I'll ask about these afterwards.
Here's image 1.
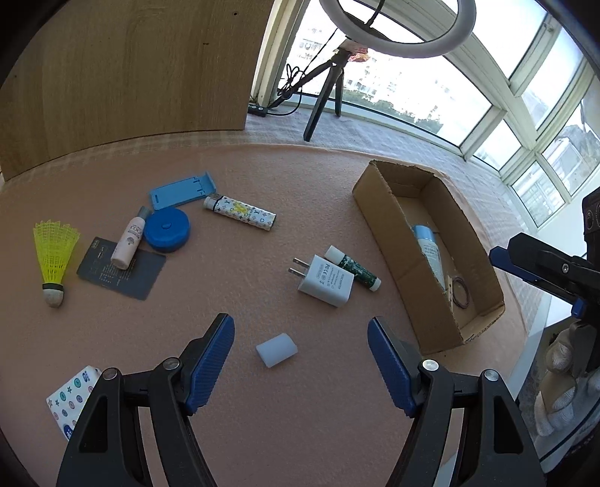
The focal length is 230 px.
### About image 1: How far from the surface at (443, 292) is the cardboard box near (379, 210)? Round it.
5 in

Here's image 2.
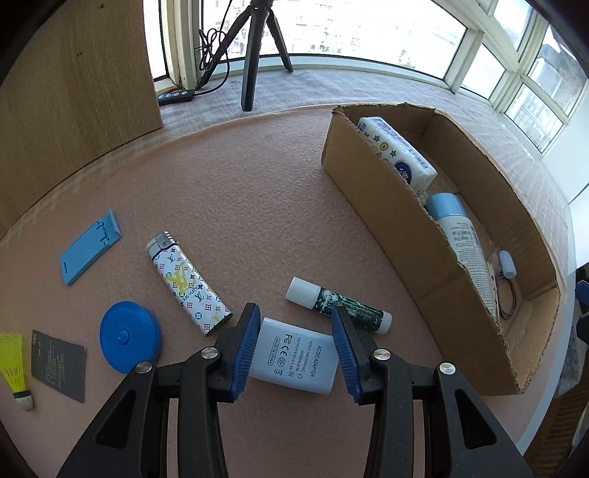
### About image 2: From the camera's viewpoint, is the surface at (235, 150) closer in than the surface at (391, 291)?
nope

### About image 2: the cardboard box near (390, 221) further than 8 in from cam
nope

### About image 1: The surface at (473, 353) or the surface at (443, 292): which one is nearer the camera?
the surface at (443, 292)

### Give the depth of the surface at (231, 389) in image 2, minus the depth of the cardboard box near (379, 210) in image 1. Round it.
-9 in

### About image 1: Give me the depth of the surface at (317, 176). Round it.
13 in

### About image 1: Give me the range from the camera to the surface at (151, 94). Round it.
9 in

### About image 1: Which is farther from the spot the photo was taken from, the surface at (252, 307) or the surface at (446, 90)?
the surface at (446, 90)

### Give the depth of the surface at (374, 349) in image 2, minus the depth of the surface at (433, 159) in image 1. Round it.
-20 in

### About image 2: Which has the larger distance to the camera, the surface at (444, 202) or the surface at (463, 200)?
the surface at (463, 200)

